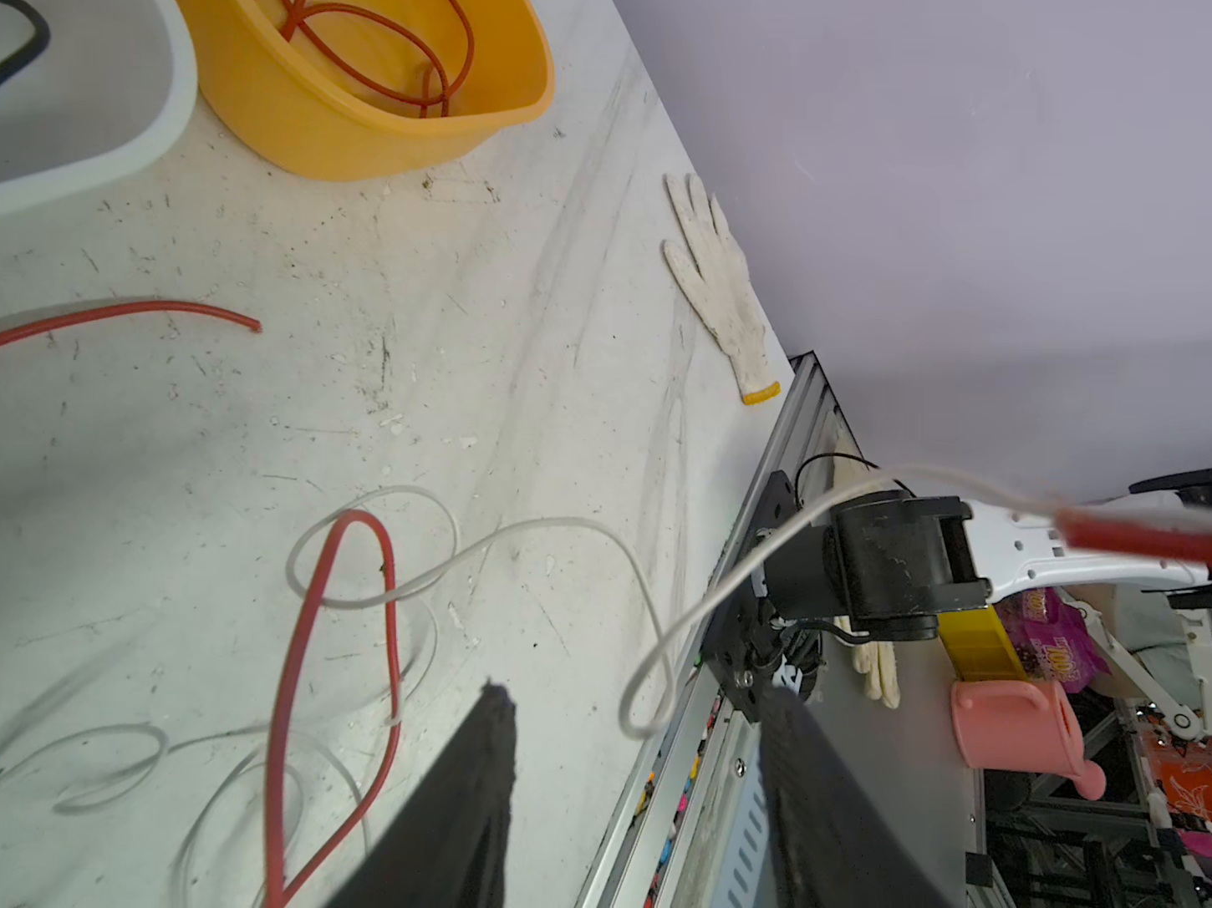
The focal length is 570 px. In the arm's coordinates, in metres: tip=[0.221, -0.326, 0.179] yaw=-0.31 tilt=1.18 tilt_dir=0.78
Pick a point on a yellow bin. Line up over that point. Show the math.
Yellow bin: pixel (323, 126)
Where the gripper would land: (274, 731)
Offset right in the picture ≈ -0.053 m, ignoring height (the point only appears right of the landing spot because of the viewpoint)
Offset up in the picture ≈ 0.182 m
Picture right, in the arm's axes = (cos(yaw), sin(yaw)) = (cos(-0.31), sin(-0.31)) = (0.952, -0.305)
Picture up, in the arm's axes = (-sin(yaw), cos(yaw)) = (0.305, 0.952)
Move = offset right × picture right + offset up × picture up = -0.053 × (0.952, -0.305) + 0.182 × (0.305, 0.952) = (0.005, 0.189) m
Goal = tip + move = (0.221, -0.326) + (0.005, 0.189) = (0.226, -0.137) m
Length of the move = √(0.005² + 0.189²) = 0.189 m
Already lined up (within 0.02 m)? 0.189 ≥ 0.02, so no
